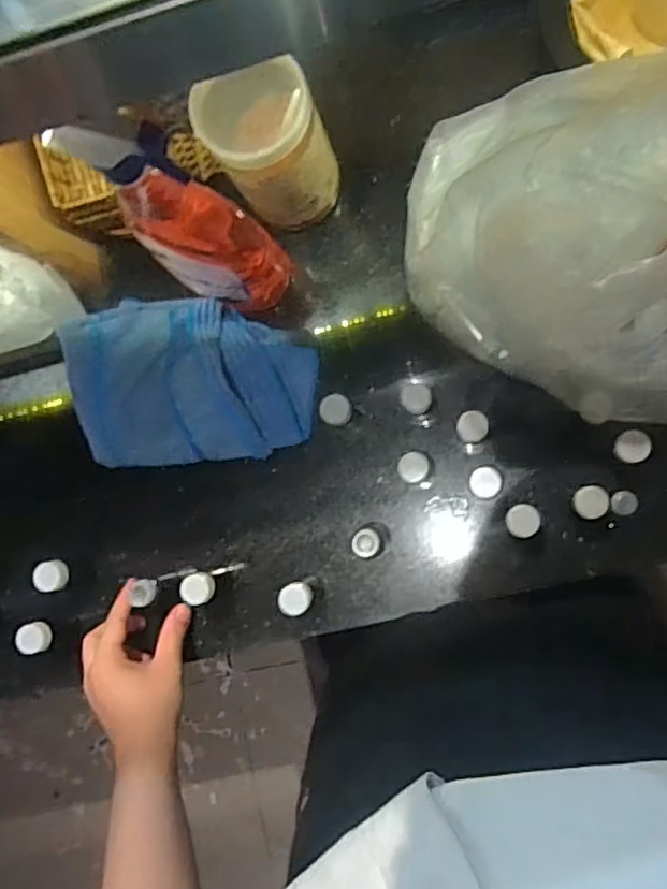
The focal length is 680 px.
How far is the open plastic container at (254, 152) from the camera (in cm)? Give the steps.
Endpoints: (240, 69), (300, 228)
Actual size: about 14.4 cm
Size in pixels = sqrt((300 - 240)^2 + (228 - 69)^2) = 170 px
Distance = focal length * actual size / size in pixels = 680 * 14.4 / 170 = 57.6 cm
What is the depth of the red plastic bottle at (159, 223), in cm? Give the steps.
Endpoints: (83, 125), (276, 308)
Actual size: about 20.0 cm
Size in pixels = sqrt((276 - 83)^2 + (308 - 125)^2) = 266 px
Distance = focal length * actual size / size in pixels = 680 * 20.0 / 266 = 51.1 cm
